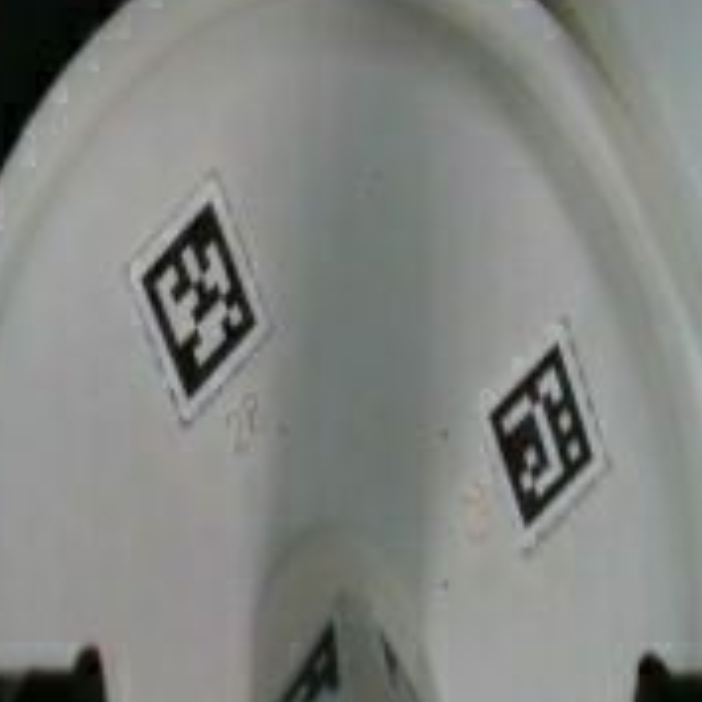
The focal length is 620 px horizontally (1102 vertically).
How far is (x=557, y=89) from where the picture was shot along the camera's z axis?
0.485 ft

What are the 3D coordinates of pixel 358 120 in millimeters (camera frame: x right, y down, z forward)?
(2, -31, 151)

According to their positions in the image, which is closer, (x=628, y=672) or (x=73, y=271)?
(x=73, y=271)

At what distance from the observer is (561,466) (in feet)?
0.534

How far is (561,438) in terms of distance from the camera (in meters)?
0.162

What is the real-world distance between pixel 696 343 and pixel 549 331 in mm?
33

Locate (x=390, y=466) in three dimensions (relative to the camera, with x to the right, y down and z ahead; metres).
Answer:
(0.010, 0.016, 0.158)

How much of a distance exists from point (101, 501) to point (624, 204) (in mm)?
133

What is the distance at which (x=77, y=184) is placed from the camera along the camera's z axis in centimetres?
14.4

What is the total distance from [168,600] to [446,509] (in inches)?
2.82

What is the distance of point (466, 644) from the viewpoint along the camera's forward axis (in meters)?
0.164

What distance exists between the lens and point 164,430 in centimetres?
15.2

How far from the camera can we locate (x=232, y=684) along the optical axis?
0.521 ft

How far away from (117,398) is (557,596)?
0.115 m

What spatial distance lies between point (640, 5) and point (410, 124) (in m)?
0.051

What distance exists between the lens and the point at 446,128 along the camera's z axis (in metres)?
0.154

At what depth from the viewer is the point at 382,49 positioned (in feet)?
0.491

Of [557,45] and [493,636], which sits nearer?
[557,45]

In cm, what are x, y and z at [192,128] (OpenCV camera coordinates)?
(-3.7, -2.9, 14.7)
